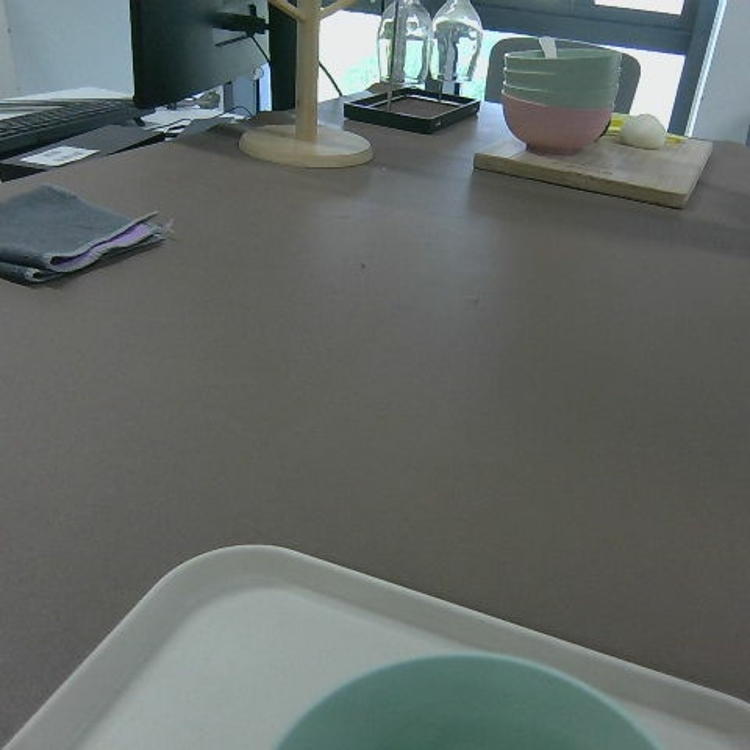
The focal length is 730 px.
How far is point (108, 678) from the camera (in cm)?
21.5
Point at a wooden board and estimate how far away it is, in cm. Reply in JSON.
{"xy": [663, 175], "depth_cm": 81.1}
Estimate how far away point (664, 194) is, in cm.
75.7
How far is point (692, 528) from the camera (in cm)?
31.7
